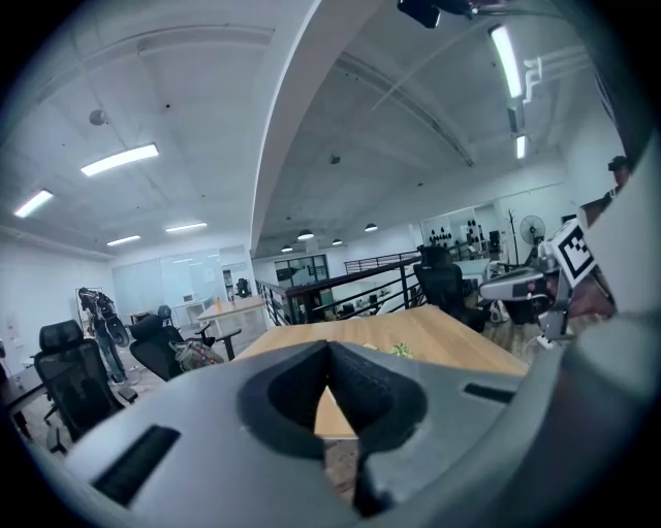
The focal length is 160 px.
Input: How far apart are point (345, 159) and the table at (434, 335) in real space, point to point? Use a full sentence. (Use absent if it's out of view.)
Output: Taking depth into account, point (345, 159) and the table at (434, 335) are 12.9 ft apart.
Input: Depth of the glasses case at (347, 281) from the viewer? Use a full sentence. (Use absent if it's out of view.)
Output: absent
Input: Along the viewing direction, how far away is point (234, 306)? Use a full sentence.
Output: Point (234, 306) sits 7.1 ft from the camera.
